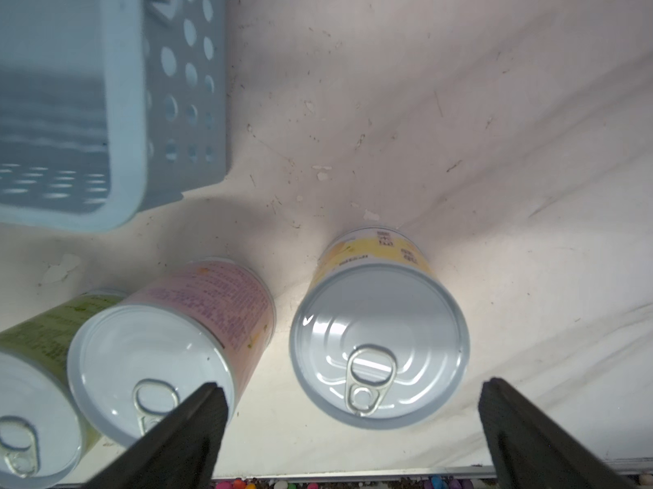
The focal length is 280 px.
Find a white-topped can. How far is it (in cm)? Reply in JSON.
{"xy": [378, 333], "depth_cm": 11.7}
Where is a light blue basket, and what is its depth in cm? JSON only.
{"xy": [95, 84], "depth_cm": 15.1}
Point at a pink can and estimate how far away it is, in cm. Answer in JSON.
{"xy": [187, 333], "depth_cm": 11.6}
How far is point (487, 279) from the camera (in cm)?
17.2
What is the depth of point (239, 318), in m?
0.138
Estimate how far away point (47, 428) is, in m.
0.132
